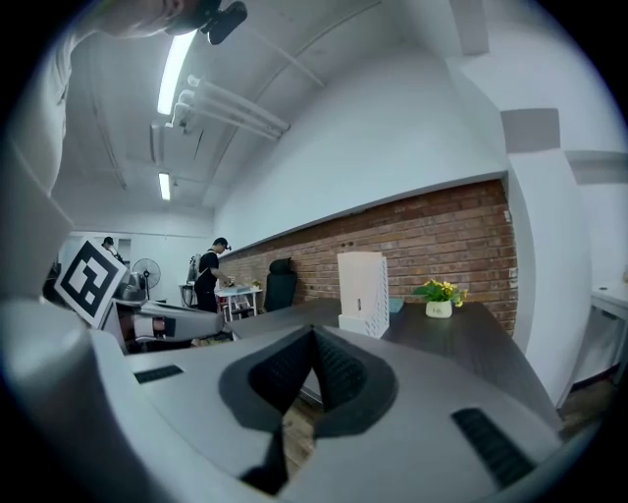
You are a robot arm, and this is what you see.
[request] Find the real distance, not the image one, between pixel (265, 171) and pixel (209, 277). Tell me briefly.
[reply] Roughly 1.6 m.
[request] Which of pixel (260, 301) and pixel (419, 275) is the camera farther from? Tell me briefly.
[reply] I'd go with pixel (260, 301).
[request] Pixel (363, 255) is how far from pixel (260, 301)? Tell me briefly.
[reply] Close to 2.0 m.
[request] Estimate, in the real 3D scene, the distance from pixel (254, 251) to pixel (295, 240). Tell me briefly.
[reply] Close to 1.0 m.
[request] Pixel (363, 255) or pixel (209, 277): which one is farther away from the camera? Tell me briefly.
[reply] Pixel (209, 277) is further away.
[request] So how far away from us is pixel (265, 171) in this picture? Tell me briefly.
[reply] I'd say 1.9 m.
